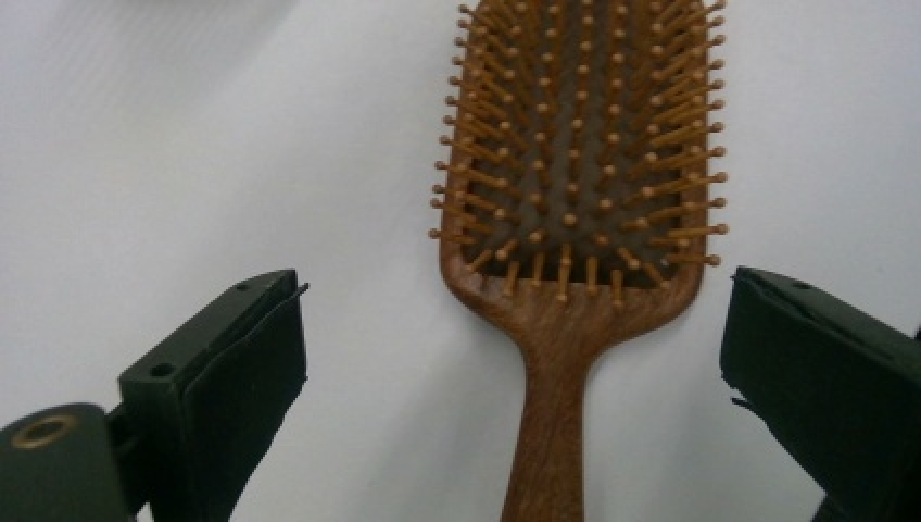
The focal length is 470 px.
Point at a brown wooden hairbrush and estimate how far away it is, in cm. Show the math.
Position in the image: (574, 203)
Edge pixels: (442, 261), (717, 261)
Span in pixels = 717 - 442 = 275 px
True span ≈ 8.3 cm
Distance from the camera = focal length * true span / span in pixels = 470 * 8.3 / 275 = 14.2 cm
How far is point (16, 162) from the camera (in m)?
0.22
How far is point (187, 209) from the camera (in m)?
0.19
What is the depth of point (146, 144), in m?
0.21
